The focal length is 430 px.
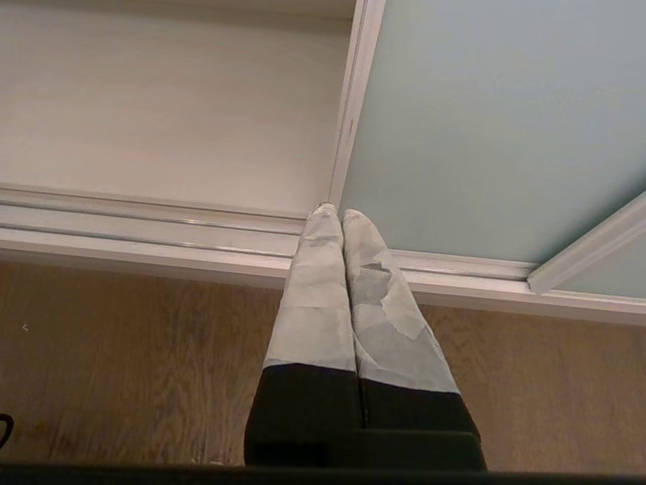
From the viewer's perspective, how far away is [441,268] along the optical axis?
765mm

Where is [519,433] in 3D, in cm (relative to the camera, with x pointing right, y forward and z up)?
(31.1, 70.4, -30.3)

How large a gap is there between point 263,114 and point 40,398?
1.869 feet

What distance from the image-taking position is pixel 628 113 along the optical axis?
43.6 cm

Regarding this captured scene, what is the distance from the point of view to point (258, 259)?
0.68 metres

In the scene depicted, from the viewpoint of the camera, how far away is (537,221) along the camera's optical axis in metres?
0.63

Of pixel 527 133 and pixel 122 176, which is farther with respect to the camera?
pixel 122 176

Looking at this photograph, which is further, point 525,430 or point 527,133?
point 525,430

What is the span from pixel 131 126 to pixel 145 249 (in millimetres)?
231

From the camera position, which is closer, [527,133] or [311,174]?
[527,133]

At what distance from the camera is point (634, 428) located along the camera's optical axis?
727mm

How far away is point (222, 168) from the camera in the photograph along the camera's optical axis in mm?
722

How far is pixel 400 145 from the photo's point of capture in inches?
19.43

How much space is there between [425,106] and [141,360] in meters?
0.53

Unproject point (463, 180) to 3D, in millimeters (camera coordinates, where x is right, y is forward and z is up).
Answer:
(174, 553, 78)

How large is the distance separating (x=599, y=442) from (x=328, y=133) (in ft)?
2.19

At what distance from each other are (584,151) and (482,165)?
4.08 inches

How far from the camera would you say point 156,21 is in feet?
2.71

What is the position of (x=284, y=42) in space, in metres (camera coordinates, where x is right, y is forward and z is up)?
(-0.076, 0.836, 0.386)

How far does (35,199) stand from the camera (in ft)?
2.19

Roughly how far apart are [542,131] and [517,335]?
0.46 m
